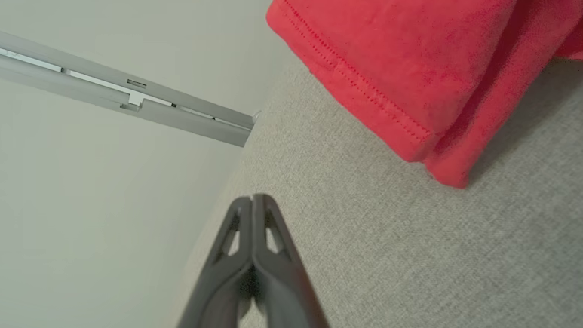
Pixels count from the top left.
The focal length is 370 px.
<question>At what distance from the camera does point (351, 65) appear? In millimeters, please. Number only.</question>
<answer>186</answer>
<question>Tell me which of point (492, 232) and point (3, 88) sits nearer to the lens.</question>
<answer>point (492, 232)</answer>
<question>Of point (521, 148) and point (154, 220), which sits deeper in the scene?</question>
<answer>point (154, 220)</answer>
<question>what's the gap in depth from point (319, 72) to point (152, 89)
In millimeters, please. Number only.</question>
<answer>484</answer>
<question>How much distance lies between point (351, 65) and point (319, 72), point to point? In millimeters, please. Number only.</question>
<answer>20</answer>
